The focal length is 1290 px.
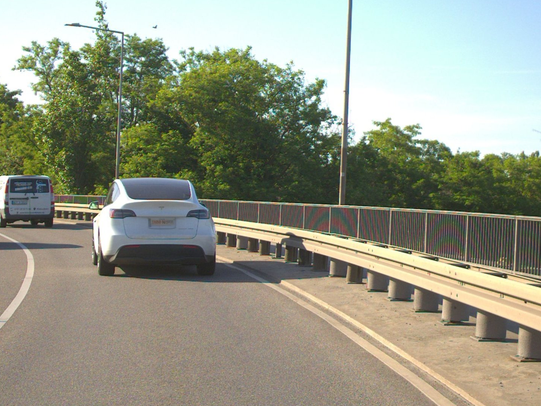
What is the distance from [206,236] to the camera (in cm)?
2031

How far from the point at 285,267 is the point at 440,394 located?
12837mm

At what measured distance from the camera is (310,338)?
12.7 metres

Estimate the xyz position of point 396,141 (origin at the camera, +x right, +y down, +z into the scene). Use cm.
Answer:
(730, -355, 7487)

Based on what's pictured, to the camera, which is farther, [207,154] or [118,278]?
[207,154]

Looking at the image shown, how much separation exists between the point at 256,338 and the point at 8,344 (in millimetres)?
2395

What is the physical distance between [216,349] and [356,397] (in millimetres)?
2772

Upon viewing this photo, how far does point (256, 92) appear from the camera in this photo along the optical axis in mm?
60733

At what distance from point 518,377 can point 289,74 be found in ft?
178

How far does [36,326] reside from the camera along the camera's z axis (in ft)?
45.2

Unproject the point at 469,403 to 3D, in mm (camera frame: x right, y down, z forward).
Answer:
(1384, 1386, 8980)

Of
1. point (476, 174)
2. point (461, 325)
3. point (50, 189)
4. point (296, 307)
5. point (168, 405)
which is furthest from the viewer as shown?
point (476, 174)

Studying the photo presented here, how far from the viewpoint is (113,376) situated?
1026 cm

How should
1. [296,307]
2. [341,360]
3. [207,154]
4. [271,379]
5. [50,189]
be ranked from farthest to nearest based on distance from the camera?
[207,154], [50,189], [296,307], [341,360], [271,379]

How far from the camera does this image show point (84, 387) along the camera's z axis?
9.75 m

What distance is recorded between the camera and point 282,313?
49.7ft

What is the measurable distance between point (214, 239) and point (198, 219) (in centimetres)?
40

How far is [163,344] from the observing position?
12.3 m

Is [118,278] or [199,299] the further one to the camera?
[118,278]

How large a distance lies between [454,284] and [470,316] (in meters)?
0.74

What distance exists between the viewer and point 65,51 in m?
70.4

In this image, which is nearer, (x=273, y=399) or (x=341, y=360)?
(x=273, y=399)

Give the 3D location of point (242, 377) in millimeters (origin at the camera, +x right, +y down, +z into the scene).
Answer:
(-223, 1381, 10347)
